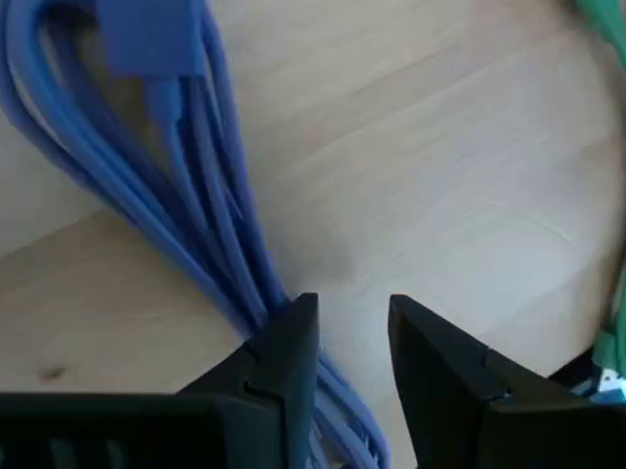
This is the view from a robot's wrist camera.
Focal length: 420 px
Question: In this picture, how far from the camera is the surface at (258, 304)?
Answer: Approximately 10.0 cm.

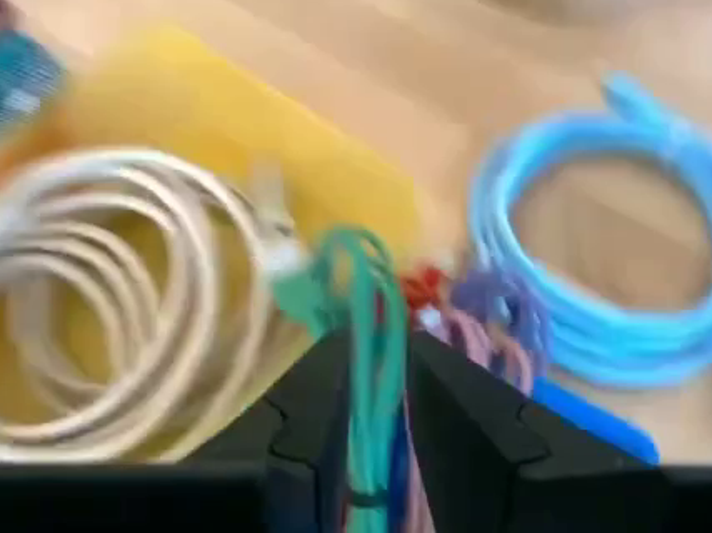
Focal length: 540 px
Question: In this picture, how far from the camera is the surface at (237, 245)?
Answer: Approximately 27.2 cm.

